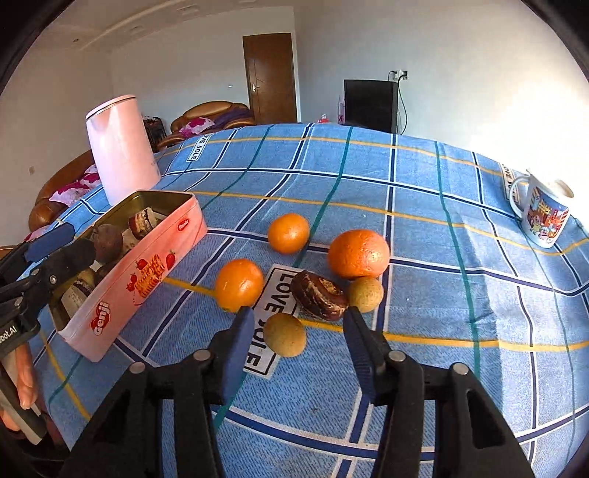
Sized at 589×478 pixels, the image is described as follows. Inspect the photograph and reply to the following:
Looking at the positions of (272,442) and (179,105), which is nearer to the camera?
(272,442)

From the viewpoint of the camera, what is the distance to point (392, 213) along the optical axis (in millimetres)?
246

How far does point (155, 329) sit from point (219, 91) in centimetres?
433.9

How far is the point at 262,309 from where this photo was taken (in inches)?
6.49

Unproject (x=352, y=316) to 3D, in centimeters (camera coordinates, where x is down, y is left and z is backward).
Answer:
(3.0, -2.6, -10.2)

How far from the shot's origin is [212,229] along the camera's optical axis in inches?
9.69

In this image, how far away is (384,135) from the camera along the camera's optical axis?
12.87 inches

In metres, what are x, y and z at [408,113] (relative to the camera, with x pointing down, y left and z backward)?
(-0.992, -0.787, -1.240)

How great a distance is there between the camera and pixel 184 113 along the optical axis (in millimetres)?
2930

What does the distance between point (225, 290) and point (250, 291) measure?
0.017m

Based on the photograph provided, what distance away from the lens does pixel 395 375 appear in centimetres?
6.4

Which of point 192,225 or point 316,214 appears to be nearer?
point 192,225

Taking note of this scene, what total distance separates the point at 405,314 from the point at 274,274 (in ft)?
0.363

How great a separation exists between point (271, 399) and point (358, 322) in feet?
0.237

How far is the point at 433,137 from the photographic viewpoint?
111.7 centimetres

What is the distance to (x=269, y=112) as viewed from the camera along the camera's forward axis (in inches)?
144.32

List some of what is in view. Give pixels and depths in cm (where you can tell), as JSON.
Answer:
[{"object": "dark wrinkled fruit", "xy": [319, 294], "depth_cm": 13.6}, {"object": "pink tin", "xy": [147, 279], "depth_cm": 17.4}, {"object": "printed mug", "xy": [543, 213]}]

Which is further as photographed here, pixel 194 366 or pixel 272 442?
pixel 272 442
